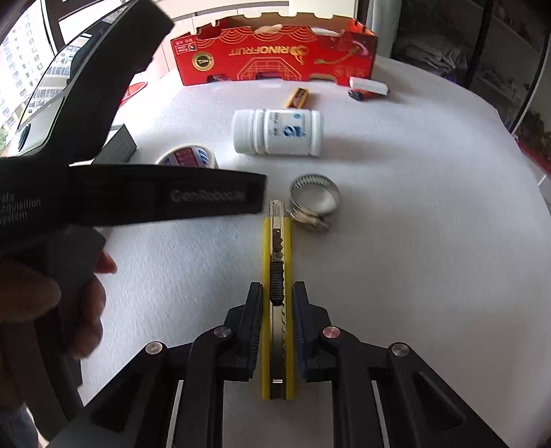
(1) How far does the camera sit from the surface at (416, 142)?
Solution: 19.6 cm
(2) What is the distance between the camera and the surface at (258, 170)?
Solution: 17.7 cm
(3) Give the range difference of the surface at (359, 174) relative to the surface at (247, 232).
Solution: 2.4 cm
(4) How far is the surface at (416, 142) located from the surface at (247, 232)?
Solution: 20.0 cm
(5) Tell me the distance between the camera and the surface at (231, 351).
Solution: 7.1 cm
